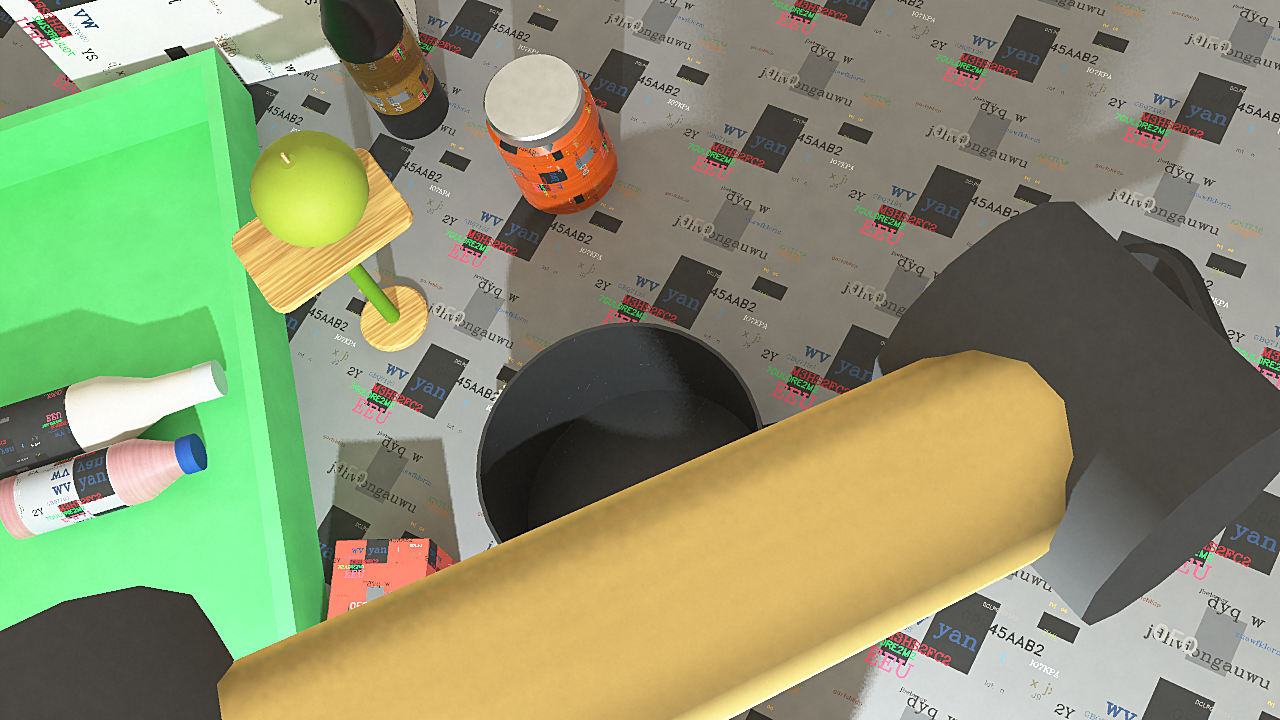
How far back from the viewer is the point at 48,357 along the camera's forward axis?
4.392 feet

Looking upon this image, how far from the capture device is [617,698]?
464 millimetres

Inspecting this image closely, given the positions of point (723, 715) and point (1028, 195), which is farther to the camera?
point (1028, 195)

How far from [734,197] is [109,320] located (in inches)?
21.18

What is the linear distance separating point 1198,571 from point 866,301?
30.8 cm

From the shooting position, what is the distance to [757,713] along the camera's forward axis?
1.100 meters

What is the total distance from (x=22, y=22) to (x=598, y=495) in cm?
61.6

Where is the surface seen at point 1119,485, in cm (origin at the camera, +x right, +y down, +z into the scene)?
(15.7, 4.1, 51.8)

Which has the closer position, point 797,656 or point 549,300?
point 797,656

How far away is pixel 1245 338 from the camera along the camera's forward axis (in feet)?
3.722

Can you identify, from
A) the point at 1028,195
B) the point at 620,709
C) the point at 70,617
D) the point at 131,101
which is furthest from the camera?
the point at 131,101

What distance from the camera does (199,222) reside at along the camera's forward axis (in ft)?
4.470

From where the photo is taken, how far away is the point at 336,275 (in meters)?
1.126

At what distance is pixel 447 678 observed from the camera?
448mm

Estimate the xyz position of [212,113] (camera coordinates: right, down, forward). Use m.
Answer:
(-0.354, -0.204, 1.315)

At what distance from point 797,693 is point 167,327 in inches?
24.02

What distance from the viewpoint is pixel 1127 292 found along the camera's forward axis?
0.547 m
